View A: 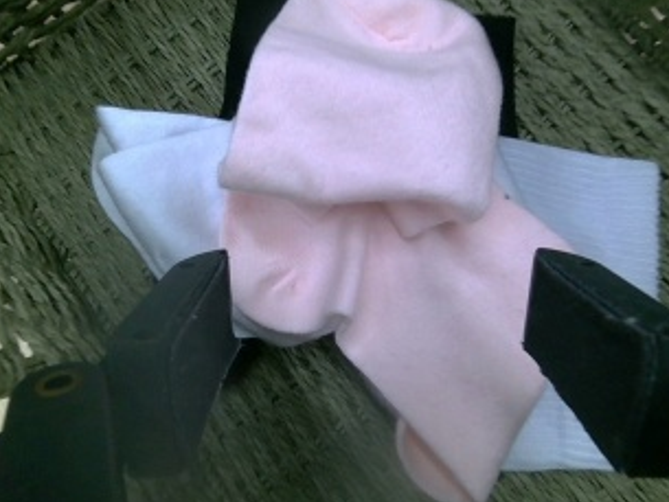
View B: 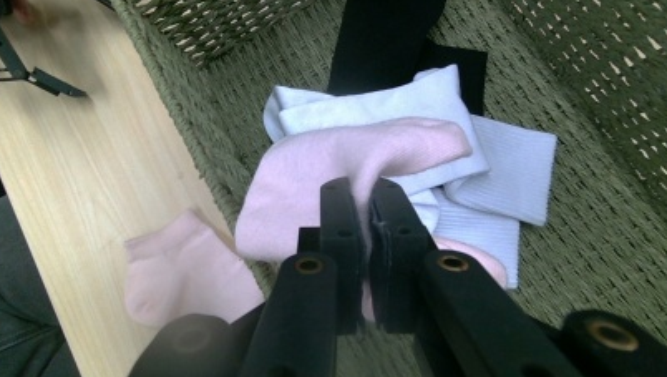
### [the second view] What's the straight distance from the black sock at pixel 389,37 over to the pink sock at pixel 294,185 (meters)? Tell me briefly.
It comes to 0.191 meters.

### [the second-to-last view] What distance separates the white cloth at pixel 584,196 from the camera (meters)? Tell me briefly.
0.181 meters, roughly.

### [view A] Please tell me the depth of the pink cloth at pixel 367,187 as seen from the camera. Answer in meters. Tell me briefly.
0.135 meters, roughly.

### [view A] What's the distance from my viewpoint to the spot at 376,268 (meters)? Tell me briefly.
0.158 meters from the camera.

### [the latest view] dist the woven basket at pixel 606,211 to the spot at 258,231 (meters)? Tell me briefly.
I'd say 0.258 meters.

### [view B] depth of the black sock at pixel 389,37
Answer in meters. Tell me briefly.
Around 0.282 meters.

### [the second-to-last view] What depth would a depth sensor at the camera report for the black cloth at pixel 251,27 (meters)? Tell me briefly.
Around 0.205 meters.

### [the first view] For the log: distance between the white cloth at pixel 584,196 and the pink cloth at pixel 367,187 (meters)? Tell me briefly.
I'd say 0.097 meters.

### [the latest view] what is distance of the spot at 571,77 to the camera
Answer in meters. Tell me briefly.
It's roughly 0.272 meters from the lens.

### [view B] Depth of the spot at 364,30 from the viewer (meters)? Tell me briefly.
Depth: 0.290 meters.

